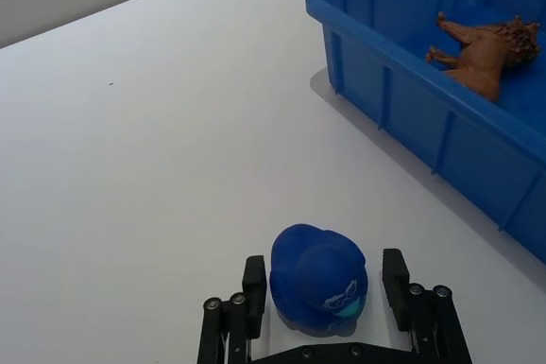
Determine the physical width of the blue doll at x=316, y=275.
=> It's about 4.6 centimeters across.
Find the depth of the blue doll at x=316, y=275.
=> It's roughly 15.0 centimeters from the lens.
